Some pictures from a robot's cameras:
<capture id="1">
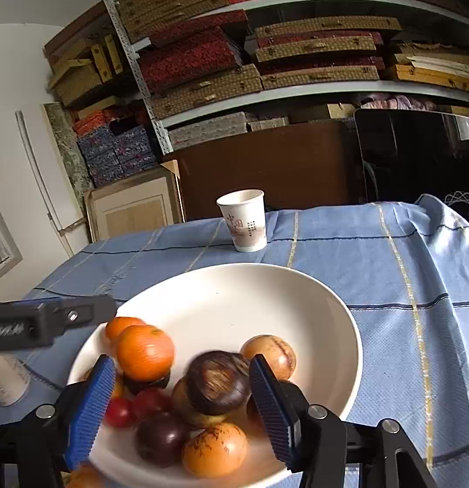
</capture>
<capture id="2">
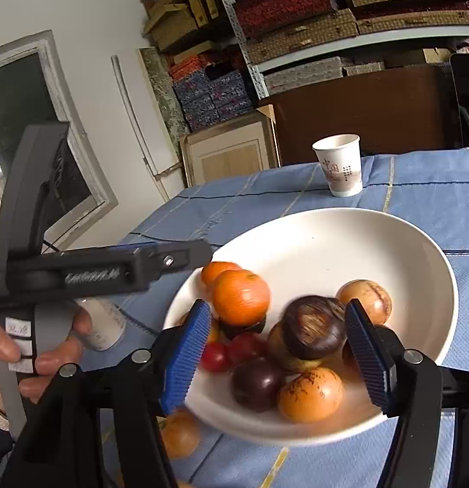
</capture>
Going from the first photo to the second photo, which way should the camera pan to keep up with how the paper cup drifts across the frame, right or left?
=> right
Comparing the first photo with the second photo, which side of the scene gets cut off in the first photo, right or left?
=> left
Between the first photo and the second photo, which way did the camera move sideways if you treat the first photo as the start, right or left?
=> left
